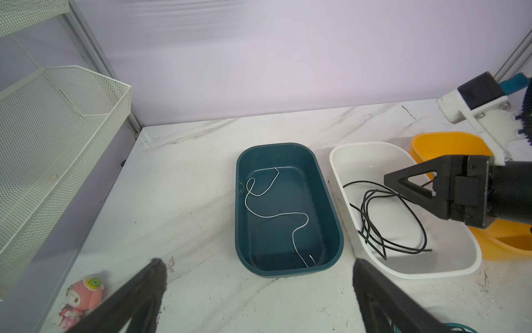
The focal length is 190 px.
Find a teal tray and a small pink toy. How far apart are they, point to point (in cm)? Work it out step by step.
Teal tray: pixel (298, 192), depth: about 40.3 cm
Small pink toy: pixel (84, 293), depth: about 27.5 cm
Offset across the image: about 36.1 cm
Depth offset = 40.3 - 27.5 = 12.8 cm
Total distance = sqrt(offset across the image^2 + depth offset^2) = sqrt(36.1^2 + 12.8^2) = 38.3 cm
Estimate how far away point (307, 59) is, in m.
0.529
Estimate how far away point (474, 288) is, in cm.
28.4
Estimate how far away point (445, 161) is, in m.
0.202
